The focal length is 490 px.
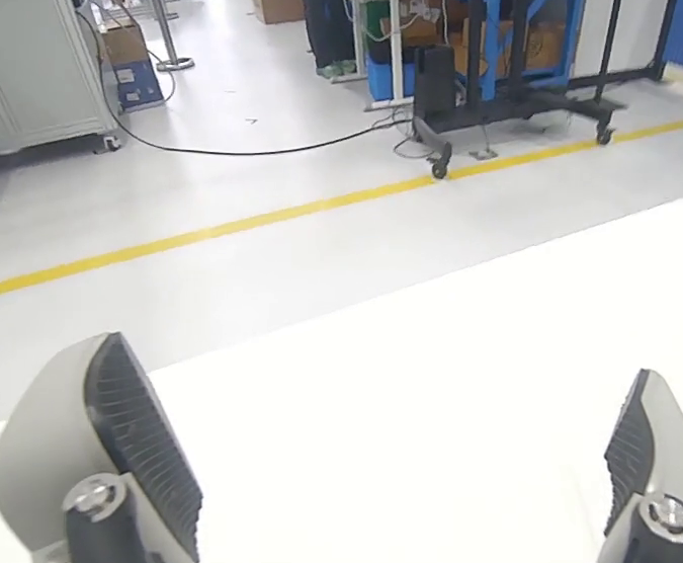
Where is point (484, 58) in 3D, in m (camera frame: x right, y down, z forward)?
(0.812, -1.265, 2.844)

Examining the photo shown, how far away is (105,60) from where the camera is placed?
3.417 meters

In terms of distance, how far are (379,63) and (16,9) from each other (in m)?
1.925

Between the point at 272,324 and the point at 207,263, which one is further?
the point at 207,263

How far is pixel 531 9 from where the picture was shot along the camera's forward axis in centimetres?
275.7

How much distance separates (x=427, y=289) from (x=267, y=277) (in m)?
1.398

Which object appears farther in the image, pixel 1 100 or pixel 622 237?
pixel 1 100

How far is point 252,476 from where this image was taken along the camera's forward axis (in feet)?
1.114

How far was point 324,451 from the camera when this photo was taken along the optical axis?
1.151 feet

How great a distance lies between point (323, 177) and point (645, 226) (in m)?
2.019

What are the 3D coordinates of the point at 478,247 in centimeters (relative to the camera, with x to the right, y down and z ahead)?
(52.5, -13.2, 185.7)

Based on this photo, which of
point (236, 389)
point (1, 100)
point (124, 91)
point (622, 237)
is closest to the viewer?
point (236, 389)

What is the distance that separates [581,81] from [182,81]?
2.943 metres

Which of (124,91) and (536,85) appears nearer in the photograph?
(536,85)

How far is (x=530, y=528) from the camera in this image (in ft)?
0.935

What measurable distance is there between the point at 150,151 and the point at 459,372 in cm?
289.1

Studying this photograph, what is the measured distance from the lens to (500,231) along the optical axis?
1.931m

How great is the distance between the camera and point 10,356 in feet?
5.382

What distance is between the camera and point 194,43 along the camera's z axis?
5159mm

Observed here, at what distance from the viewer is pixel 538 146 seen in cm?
249.6

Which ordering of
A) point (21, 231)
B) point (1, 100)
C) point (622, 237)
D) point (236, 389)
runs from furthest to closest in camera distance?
1. point (1, 100)
2. point (21, 231)
3. point (622, 237)
4. point (236, 389)

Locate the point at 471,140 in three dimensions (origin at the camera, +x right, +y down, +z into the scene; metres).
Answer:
(0.687, -0.746, 2.623)

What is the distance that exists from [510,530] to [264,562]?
160 millimetres
